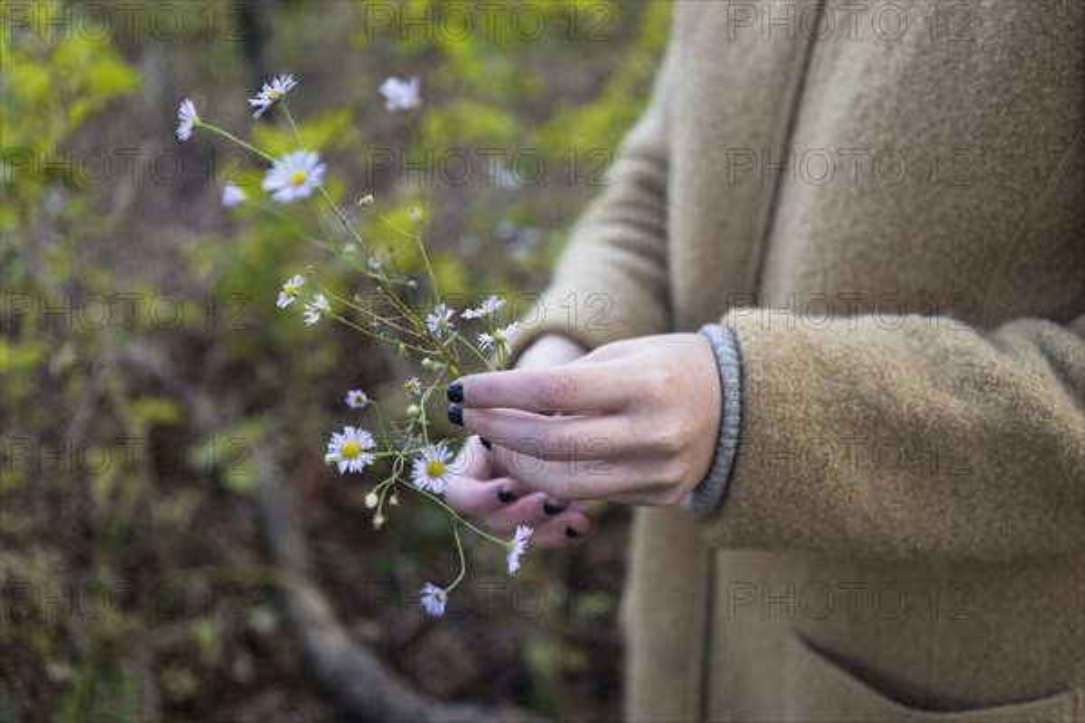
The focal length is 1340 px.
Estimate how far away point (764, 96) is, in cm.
85.1
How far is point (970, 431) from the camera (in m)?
0.712
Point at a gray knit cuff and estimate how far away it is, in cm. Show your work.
Location: (727, 422)
Edge pixels: (711, 512), (731, 329)
Span in pixels = sqrt((731 - 711)**2 + (512 - 329)**2) = 184 px
True span ~ 9.7 cm
Distance from the camera = focal length * true span / span in pixels = 1340 * 9.7 / 184 = 70.6 cm
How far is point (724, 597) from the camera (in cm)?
95.6
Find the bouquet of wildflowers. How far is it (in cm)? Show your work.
Location: (384, 326)
Edge pixels: (283, 76), (510, 572)
Span in pixels = sqrt((510 - 283)**2 + (572 - 76)**2) = 545 px
True span ~ 28.4 cm
Distance from the camera = focal length * true span / span in pixels = 1340 * 28.4 / 545 = 69.8 cm
